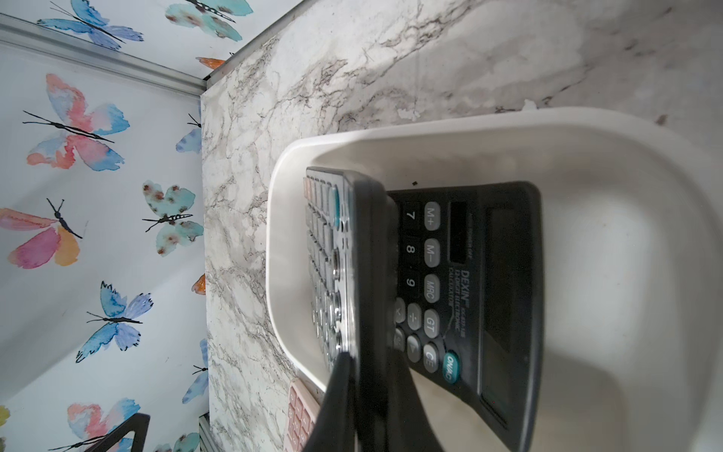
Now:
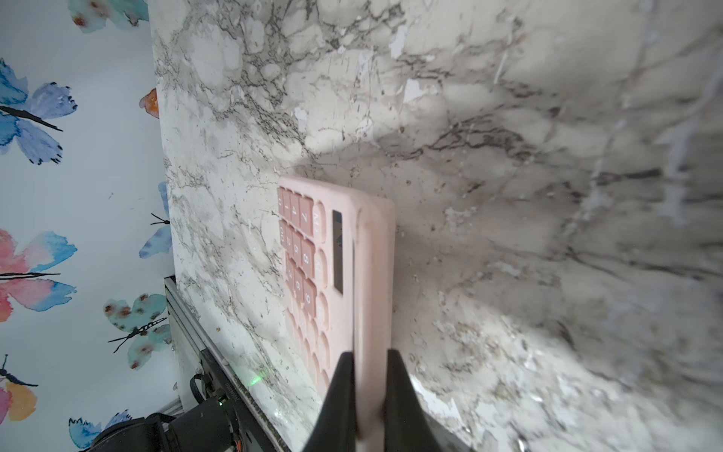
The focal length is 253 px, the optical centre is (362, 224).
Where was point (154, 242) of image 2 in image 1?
[194, 388]
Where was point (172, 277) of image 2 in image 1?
[205, 415]
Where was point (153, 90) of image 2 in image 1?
[200, 278]
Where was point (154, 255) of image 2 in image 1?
[193, 398]
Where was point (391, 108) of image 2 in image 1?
hidden
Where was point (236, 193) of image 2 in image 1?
[259, 385]
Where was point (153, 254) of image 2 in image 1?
[192, 398]
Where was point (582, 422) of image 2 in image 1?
out of view
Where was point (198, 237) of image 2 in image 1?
[230, 400]
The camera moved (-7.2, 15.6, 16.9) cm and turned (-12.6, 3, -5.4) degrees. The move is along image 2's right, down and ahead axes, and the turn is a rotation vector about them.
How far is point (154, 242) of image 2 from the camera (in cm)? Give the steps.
Same point in image 1: (194, 388)
Lens distortion: small, but non-square pixels can throw off triangulation
Depth ≈ 47.6 cm
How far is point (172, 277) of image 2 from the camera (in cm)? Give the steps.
Same point in image 1: (205, 415)
Lens distortion: small, but non-square pixels can throw off triangulation
Depth ≈ 51.2 cm
